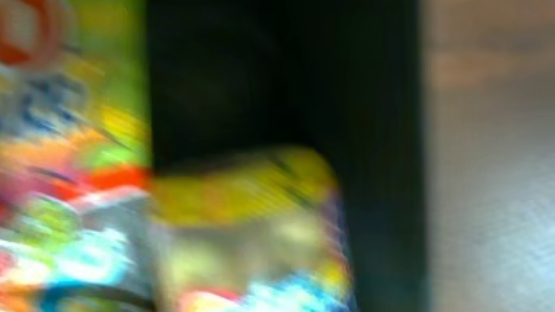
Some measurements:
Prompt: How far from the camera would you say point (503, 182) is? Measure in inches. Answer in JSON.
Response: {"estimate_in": 9.2}

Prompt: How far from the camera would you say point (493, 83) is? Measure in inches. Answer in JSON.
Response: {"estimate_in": 8.7}

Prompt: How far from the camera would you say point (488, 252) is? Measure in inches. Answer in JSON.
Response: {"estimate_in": 9.4}

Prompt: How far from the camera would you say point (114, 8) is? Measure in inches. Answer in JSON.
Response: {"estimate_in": 4.8}

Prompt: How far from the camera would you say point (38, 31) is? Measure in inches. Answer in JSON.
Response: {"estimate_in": 4.5}

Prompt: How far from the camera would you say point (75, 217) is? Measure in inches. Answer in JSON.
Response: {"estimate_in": 4.9}

